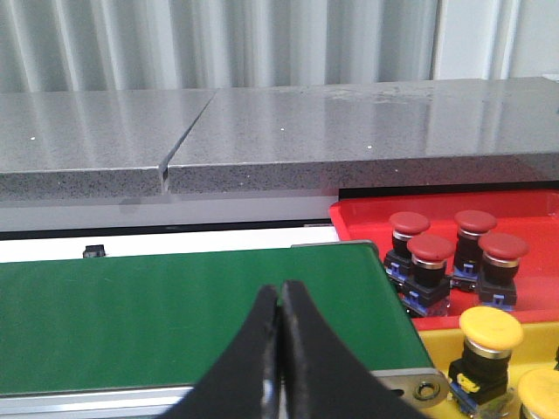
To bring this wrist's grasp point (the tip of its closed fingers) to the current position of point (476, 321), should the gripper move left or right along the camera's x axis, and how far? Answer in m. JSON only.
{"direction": "right", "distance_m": 0.126}

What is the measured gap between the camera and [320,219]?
1.899ft

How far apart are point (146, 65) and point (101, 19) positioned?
139mm

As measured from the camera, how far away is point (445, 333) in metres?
0.338

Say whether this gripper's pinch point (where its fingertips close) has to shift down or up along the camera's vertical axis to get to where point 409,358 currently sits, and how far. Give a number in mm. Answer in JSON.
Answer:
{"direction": "down", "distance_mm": 65}

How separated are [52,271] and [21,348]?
9.4 centimetres

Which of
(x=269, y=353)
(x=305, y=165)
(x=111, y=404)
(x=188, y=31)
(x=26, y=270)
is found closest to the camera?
(x=269, y=353)

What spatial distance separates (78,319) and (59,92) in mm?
902

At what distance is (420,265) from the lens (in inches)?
14.41

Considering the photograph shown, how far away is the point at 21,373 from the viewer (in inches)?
10.33

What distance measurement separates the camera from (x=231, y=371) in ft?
0.241

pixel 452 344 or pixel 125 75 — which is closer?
pixel 452 344

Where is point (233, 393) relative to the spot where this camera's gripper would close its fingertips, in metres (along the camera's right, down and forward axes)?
(-0.010, -0.002, -0.050)

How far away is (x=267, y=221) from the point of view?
57.8cm

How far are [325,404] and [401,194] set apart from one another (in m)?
0.529

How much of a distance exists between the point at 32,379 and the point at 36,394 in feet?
0.039

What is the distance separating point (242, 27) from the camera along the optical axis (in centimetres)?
108.0

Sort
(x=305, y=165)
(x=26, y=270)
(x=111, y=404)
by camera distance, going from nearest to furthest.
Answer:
(x=111, y=404) < (x=26, y=270) < (x=305, y=165)

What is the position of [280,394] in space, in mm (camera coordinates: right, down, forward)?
(1, 37, 81)

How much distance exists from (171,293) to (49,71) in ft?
3.203

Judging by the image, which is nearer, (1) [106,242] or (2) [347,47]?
(1) [106,242]

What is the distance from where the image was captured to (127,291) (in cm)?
33.5

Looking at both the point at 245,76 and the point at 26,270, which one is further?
the point at 245,76

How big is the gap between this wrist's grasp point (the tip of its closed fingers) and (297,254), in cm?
26.0

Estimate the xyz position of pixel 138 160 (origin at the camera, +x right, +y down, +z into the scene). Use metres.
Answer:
(-0.176, -0.050, 0.549)

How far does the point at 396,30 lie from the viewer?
42.59 inches

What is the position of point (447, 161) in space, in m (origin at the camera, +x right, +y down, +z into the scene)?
(0.210, -0.046, 0.533)
